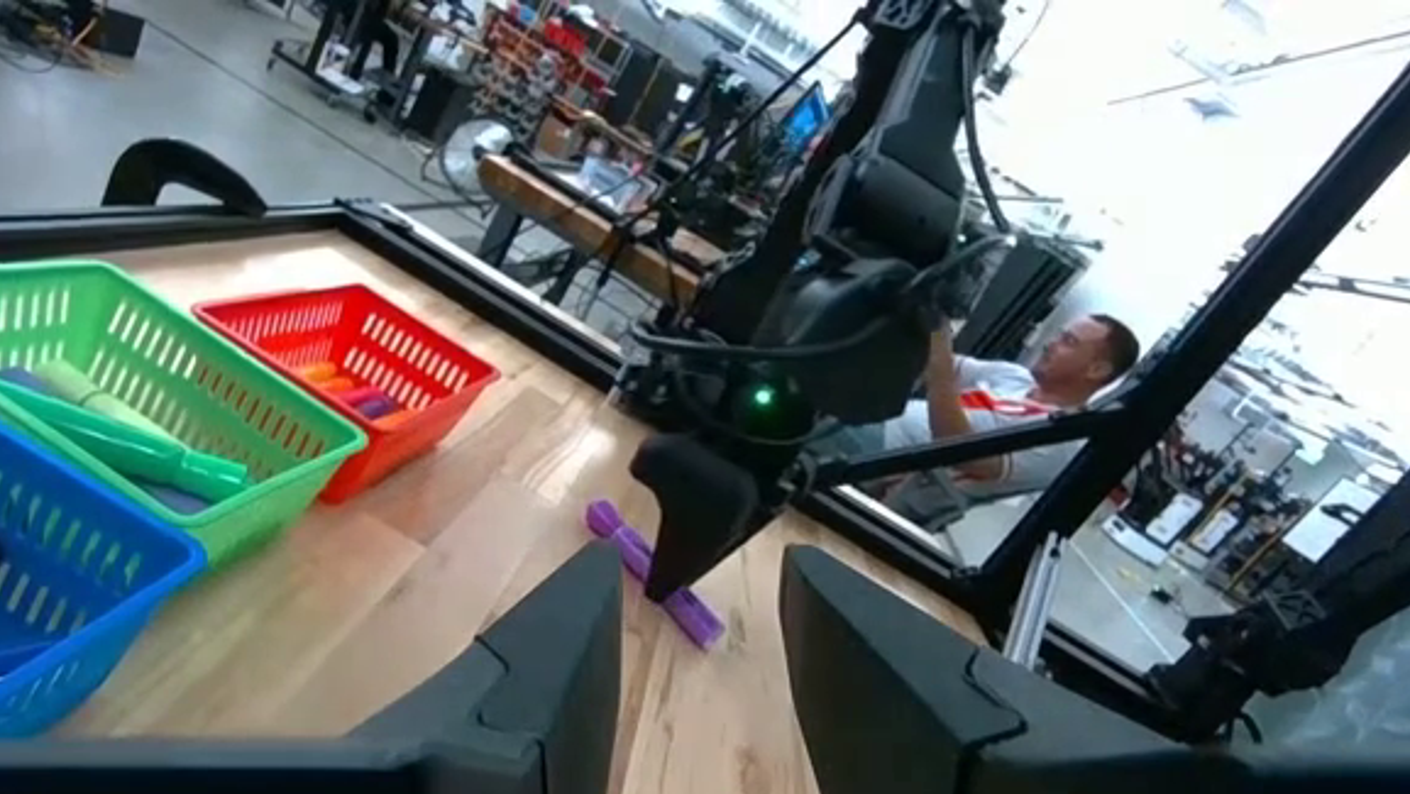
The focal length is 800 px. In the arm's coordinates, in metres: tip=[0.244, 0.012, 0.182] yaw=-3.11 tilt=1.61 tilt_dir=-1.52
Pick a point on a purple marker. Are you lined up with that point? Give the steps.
Purple marker: pixel (683, 607)
Spot straight below the gripper: below the image
Gap right in the image ≈ 0.103 m
Gap up in the image ≈ 0.320 m
Image right, in the arm's axes = (cos(yaw), sin(yaw)) = (cos(-3.11), sin(-3.11)) = (-1.000, -0.032)
Image up, in the arm's axes = (-sin(yaw), cos(yaw)) = (0.032, -1.000)
Move = gap right × image right + gap up × image up = 0.103 × (-1.000, -0.032) + 0.320 × (0.032, -1.000) = (-0.093, -0.323) m
Target = tip + move = (0.244, 0.012) + (-0.093, -0.323) = (0.151, -0.311) m
Length of the move = √((-0.093)² + (-0.323)²) = 0.336 m
Lined up (within 0.02 m)? 0.336 ≥ 0.02, so no
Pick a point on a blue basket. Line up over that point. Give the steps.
Blue basket: pixel (96, 560)
Spot straight below the gripper: below the image
Gap right in the image ≈ -0.128 m
Gap up in the image ≈ 0.123 m
Image right, in the arm's axes = (cos(yaw), sin(yaw)) = (cos(-3.11), sin(-3.11)) = (-1.000, -0.032)
Image up, in the arm's axes = (-sin(yaw), cos(yaw)) = (0.032, -1.000)
Move = gap right × image right + gap up × image up = -0.128 × (-1.000, -0.032) + 0.123 × (0.032, -1.000) = (0.132, -0.119) m
Target = tip + move = (0.244, 0.012) + (0.132, -0.119) = (0.376, -0.107) m
Length of the move = √(0.132² + (-0.119)²) = 0.178 m
Lined up to begin with (within 0.02 m)? 0.178 ≥ 0.02, so no
